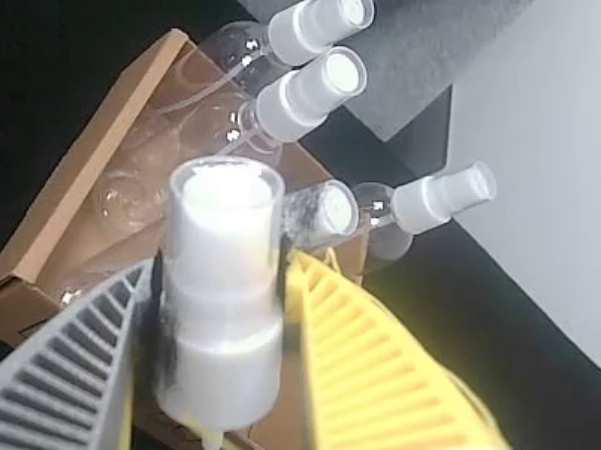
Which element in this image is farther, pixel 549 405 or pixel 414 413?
pixel 549 405

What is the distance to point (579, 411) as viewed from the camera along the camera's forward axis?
1.968ft

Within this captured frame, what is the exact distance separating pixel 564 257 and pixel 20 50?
911 mm

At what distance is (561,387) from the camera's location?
592 mm

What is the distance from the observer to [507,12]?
482mm

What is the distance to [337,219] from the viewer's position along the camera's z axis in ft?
0.680

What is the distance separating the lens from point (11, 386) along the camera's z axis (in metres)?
0.090

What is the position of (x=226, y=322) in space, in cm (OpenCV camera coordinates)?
(-1.3, 1.6, 11.6)

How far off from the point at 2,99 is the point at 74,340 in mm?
232

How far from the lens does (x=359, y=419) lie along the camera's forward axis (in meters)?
0.094

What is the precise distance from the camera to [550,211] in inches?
43.57

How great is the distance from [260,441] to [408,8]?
339mm

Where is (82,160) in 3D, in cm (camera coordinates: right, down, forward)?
(-8.6, -2.5, 26.4)

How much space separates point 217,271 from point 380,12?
1.472 ft

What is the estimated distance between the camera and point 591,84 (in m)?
1.161

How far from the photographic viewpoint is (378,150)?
0.518 metres

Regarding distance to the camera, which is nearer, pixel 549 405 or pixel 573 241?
pixel 549 405

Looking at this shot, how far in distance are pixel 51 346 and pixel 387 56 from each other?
458 mm

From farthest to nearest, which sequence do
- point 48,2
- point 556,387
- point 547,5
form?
point 547,5, point 556,387, point 48,2

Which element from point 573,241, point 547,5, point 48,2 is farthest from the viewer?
point 547,5

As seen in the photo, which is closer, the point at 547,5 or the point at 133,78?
the point at 133,78

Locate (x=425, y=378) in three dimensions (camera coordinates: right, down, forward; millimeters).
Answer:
(17, 21, 99)

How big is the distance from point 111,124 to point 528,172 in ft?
3.344
